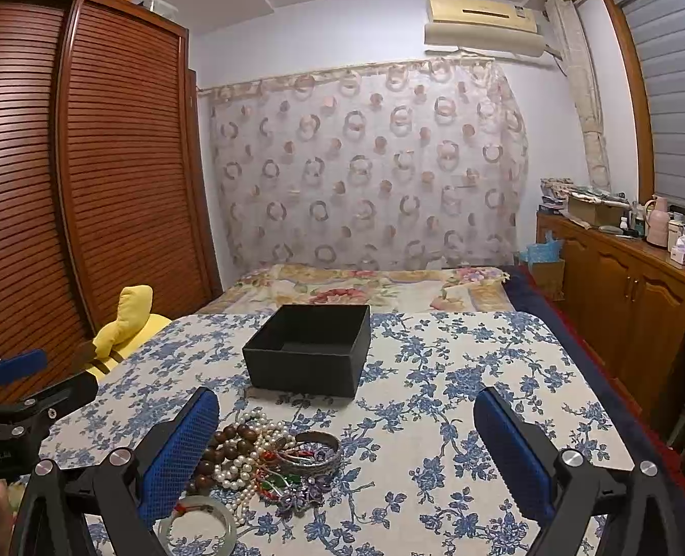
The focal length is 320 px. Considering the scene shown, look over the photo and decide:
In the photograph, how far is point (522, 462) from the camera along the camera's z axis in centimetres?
6.5

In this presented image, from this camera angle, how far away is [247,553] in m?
0.155

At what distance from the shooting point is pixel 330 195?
2.204m

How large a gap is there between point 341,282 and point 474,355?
3.765 ft

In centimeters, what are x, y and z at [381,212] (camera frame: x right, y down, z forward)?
(27.3, -46.8, 218.9)

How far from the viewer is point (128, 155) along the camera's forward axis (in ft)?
2.994

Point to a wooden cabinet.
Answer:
(655, 307)

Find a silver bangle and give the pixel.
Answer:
(315, 452)

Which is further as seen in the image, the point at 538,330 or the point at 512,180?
the point at 512,180

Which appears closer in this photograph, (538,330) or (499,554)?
(499,554)

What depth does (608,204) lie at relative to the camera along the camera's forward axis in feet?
3.984

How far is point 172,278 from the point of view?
1203mm

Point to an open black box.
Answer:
(309, 349)

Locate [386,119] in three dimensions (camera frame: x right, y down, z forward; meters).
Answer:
(0.298, -1.104, 1.977)

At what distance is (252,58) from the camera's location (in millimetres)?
1934

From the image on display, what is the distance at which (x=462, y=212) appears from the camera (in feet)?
6.838

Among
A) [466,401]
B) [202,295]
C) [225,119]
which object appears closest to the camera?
[466,401]

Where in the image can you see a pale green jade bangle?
(196, 533)

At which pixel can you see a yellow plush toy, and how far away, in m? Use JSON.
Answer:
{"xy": [127, 324], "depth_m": 0.642}

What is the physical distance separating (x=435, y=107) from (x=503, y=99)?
0.512 metres

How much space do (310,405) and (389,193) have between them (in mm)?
1991

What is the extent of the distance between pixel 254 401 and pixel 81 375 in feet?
0.769
